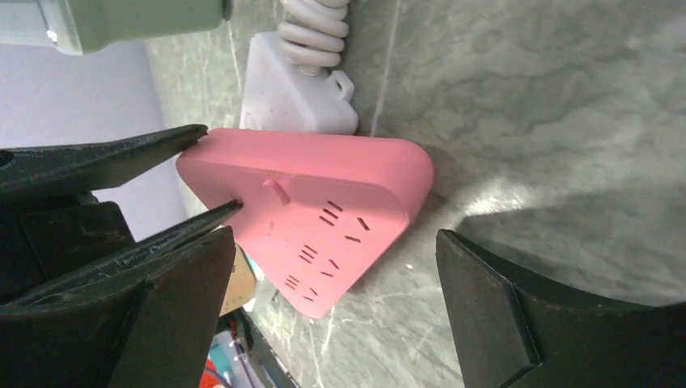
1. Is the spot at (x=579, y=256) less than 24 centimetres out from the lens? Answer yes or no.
Yes.
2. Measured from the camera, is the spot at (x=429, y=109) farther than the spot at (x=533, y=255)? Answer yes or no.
Yes.
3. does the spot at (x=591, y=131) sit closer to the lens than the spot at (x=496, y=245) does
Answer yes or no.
Yes.
